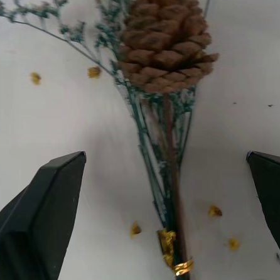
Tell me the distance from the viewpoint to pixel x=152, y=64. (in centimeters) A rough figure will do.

9 cm.

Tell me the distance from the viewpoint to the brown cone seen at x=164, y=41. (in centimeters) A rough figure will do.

9 cm.

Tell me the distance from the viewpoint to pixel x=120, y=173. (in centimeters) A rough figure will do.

12 cm.

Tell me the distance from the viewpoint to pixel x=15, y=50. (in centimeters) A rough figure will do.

14 cm.

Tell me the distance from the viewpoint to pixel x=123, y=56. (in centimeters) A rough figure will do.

10 cm.

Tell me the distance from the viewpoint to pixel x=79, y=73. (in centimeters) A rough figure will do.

13 cm.

